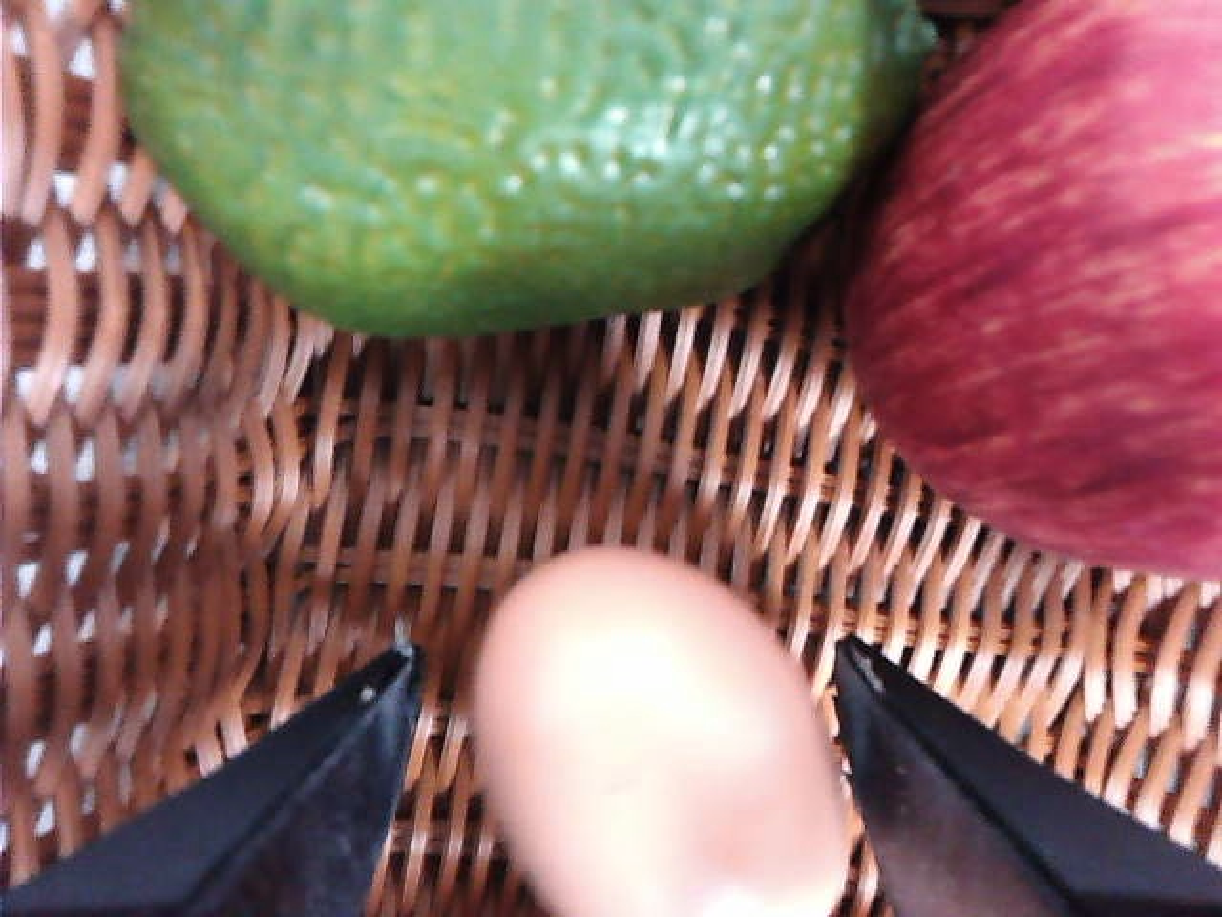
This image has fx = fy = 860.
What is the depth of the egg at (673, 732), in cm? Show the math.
True span ≈ 4.3 cm
Edges: (474, 732), (825, 732)
Span in pixels = 825 - 474 = 351 px
Distance from the camera = focal length × true span / span in pixels = 860 × 4.3 / 351 = 10.5 cm
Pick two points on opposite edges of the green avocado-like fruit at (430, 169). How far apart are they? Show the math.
True span ≈ 7.0 cm
Edges: (159, 169), (860, 169)
Span in pixels = 860 - 159 = 701 px
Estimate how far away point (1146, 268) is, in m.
0.069
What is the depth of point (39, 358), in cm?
8.8
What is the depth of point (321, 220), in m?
0.079
